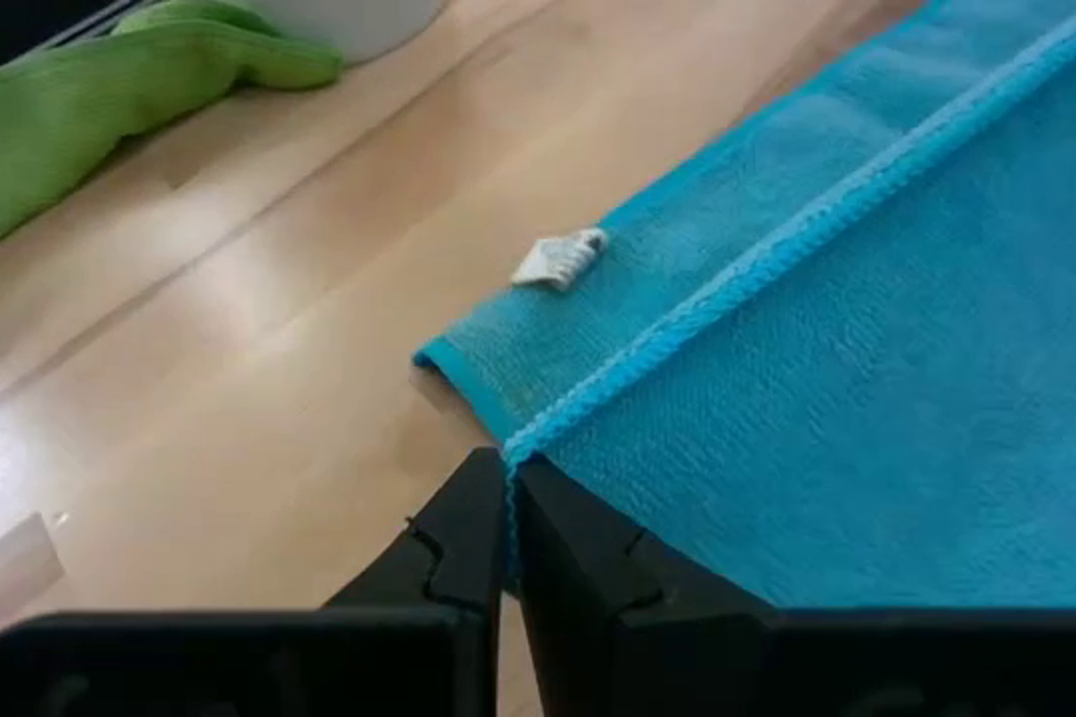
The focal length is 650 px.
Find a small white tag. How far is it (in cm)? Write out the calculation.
Position in the image: (560, 255)
Endpoints: (512, 274), (598, 253)
Apparent size = sqrt((598 - 512)**2 + (274 - 253)**2) = 89 px
True size ~ 2.3 cm
Distance = focal length * true size / apparent size = 650 * 2.3 / 89 = 16.8 cm
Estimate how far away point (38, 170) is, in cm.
23.9
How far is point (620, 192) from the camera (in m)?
0.191
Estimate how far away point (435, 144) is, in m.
0.220
